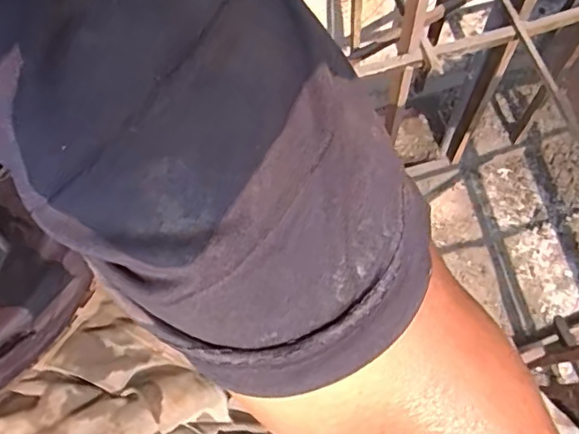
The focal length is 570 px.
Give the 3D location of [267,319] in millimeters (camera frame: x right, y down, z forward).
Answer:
(-5, 24, 143)

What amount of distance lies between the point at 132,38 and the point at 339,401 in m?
0.104

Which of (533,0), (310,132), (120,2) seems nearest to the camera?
(120,2)

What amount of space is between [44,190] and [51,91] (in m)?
0.027

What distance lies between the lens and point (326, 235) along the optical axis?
5.53 inches

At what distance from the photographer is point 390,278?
5.81 inches

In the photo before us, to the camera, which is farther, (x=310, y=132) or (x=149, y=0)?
(x=310, y=132)

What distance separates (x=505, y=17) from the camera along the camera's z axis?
242.3 cm

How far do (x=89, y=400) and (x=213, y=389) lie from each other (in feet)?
0.243

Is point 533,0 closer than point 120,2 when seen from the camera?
No

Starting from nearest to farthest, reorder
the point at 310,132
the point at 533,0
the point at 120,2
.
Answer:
1. the point at 120,2
2. the point at 310,132
3. the point at 533,0

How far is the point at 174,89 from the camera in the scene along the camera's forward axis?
12.3cm

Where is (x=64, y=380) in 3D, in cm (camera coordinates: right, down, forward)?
(-13.5, 9.6, 37.5)

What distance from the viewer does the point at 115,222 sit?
13.6 cm

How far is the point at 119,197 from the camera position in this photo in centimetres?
13.3

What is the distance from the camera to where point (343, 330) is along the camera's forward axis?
14.3 centimetres

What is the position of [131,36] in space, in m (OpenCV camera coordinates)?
(-0.033, -0.039, 0.119)

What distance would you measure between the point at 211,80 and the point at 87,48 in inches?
1.02

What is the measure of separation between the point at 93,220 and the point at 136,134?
2.5 centimetres

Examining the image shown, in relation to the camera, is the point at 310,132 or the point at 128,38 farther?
the point at 310,132

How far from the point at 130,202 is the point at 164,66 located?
3.2 centimetres

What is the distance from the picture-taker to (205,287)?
136mm

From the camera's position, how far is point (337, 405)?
15.7 centimetres
